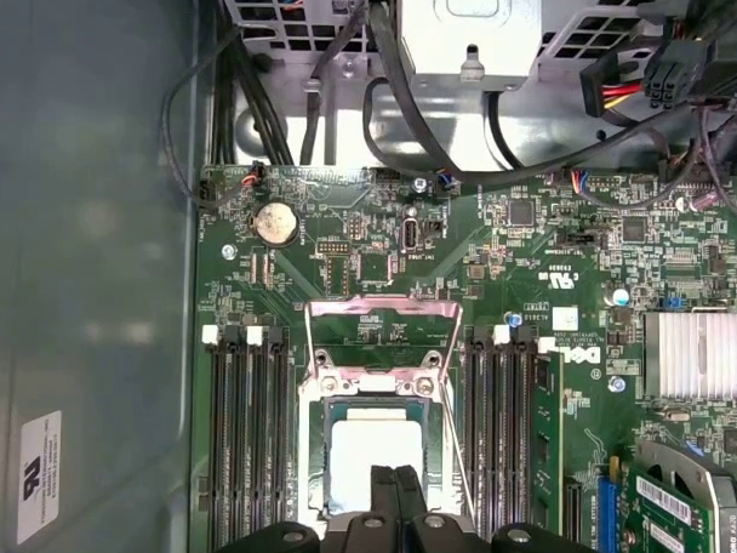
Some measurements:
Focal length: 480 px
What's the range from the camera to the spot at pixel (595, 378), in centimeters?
23.9 centimeters
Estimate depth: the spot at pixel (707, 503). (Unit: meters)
0.171 meters
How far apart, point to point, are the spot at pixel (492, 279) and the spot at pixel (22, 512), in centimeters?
20.2 centimeters
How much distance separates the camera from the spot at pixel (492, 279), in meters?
0.241 meters
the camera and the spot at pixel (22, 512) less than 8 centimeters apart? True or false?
false
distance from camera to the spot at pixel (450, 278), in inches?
9.5 inches
